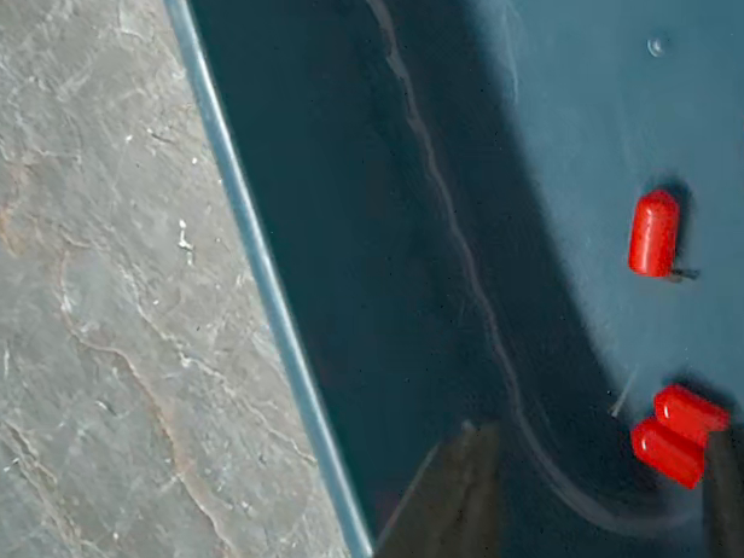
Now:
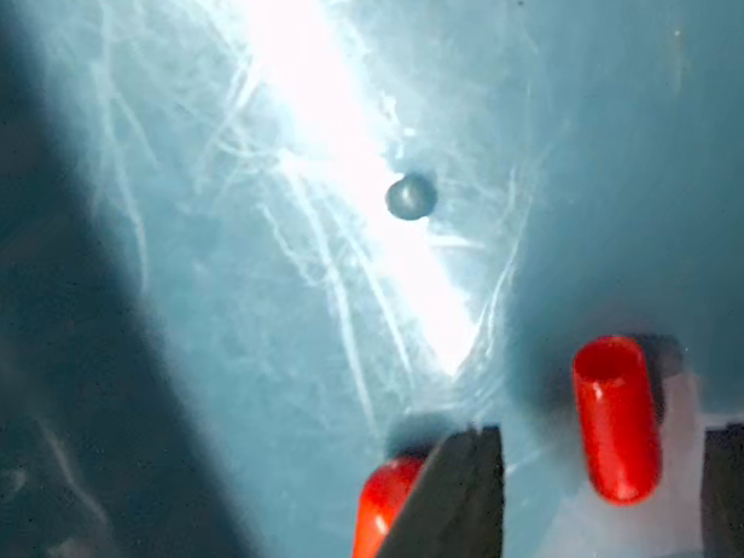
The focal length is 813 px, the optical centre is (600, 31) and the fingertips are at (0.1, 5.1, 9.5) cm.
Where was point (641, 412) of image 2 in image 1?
out of view
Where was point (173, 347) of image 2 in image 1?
[528, 141]
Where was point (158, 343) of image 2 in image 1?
[520, 140]
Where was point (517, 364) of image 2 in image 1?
[715, 130]
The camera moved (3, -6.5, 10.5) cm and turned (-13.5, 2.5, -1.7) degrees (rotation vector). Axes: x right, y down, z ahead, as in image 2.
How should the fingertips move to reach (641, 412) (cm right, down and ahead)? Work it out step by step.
In image 1: out of view, so can't triangulate
Depth ≈ 9.9 cm
Right of the camera ≈ 0.5 cm
Down from the camera ≈ 4.3 cm
From the fingertips = (right, down, depth) - fingertips = (0.5, 4.3, 9.9) - (0.1, 5.1, 9.5) = (0.4, -0.8, 0.4) cm
Is that point where the fingertips would close? maybe
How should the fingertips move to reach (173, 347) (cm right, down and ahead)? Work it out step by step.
In image 1: (528, 141)
Lens distortion: small
Corrected for the turn = (528, 141) rotated by (13.5, -2.5, 1.7) degrees = (492, -54)
Parallax in y = -54 - 347 = -401 px
Pixels from centre = -54 - 31 = -85 px
Depth = (focal length × move down - pixels from centre × move ahead) / parallax = (813 × (-6.5) - (-85) × 10.5) / (-401) = (-5284.5 - (-892.5)) / (-401) = -4392 / (-401) = 11.0 cm
Right of the camera ≈ -5.8 cm
Down from the camera ≈ 4.0 cm
From the fingertips = (right, down, depth) - fingertips = (-5.8, 4.0, 11.0) - (0.1, 5.1, 9.5) = (-5.9, -1.1, 1.5) cm
Is that point where the fingertips would close? no
